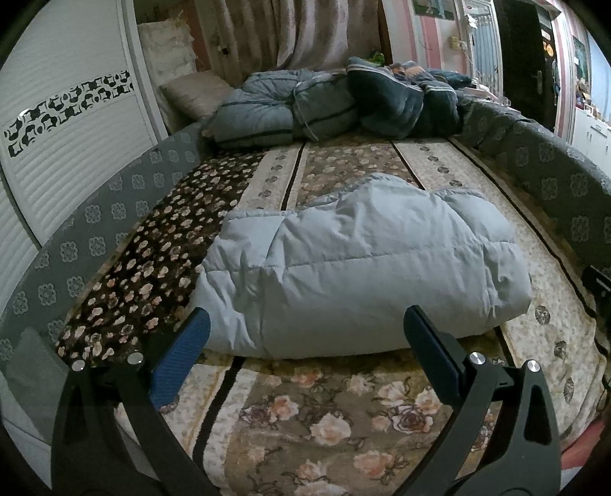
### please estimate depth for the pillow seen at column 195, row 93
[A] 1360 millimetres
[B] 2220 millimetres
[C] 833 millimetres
A

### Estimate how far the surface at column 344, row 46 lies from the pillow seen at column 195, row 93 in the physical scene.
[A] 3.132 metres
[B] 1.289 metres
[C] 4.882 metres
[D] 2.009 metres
B

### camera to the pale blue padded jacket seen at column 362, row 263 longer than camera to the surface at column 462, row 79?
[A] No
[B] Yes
A

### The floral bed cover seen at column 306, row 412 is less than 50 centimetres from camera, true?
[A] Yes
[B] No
A

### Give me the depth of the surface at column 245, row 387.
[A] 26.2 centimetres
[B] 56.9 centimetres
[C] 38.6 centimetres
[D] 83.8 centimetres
A

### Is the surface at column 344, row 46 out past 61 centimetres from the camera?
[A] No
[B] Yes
B

